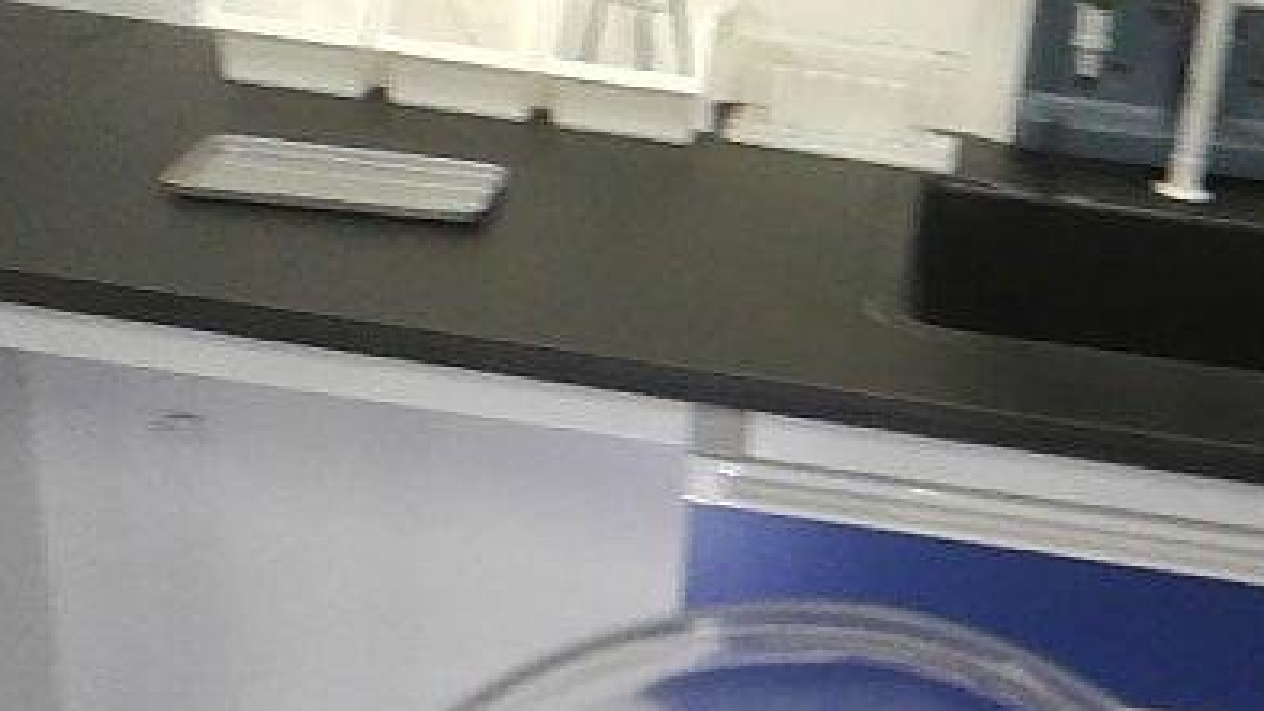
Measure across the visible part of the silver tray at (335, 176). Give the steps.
True span ≈ 24.0 cm
Endpoints: (176, 162), (496, 192)
Apparent span = √((496 − 176)² + (192 − 162)²) = 321 px
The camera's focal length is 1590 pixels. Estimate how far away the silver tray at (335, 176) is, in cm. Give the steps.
Depth = focal length × true span / apparent span = 1590 × 24.0 / 321 = 118.9 cm
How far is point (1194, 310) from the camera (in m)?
1.462
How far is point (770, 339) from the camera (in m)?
1.052
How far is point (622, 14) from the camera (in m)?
1.530
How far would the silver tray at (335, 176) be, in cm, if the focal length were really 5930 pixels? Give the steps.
Depth = focal length × true span / apparent span = 5930 × 24.0 / 321 = 443.4 cm
